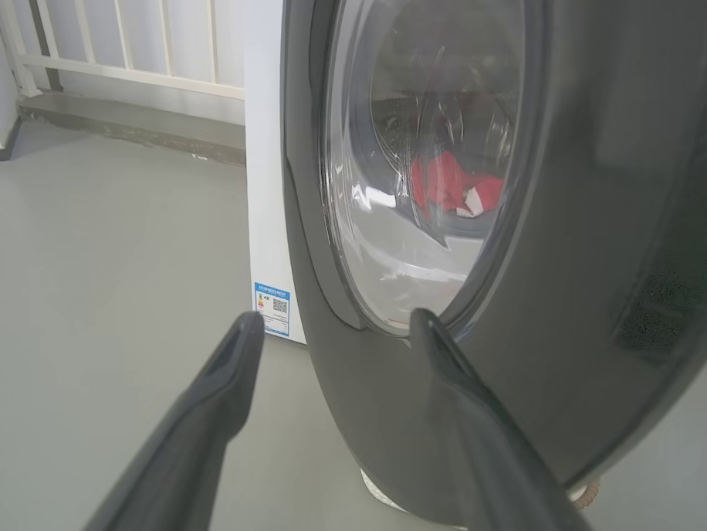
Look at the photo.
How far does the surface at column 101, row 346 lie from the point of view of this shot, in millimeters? approximately 639 mm
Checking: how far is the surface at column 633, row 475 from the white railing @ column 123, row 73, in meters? approximately 1.54 m
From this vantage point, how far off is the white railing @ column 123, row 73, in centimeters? approximately 109 cm
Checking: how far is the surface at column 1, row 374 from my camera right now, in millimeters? approximately 570 mm
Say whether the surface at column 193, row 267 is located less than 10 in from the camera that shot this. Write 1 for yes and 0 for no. 0
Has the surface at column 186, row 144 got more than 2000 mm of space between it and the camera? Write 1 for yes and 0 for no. 0
